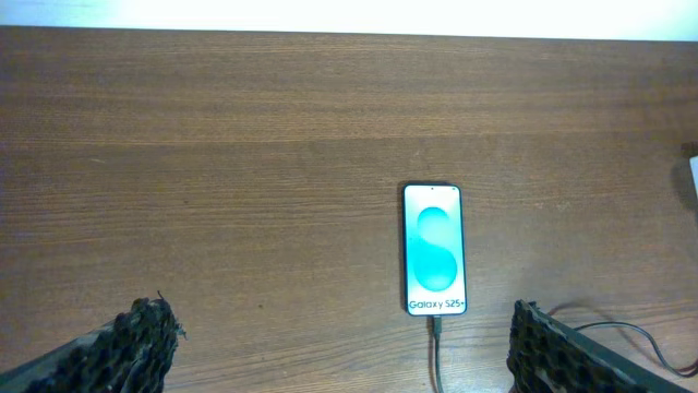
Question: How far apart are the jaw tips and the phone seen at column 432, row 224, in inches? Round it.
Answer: 14 in from the fingertips.

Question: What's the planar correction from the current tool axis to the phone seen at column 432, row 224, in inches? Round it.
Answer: Go 4 in to the right and 6 in down.

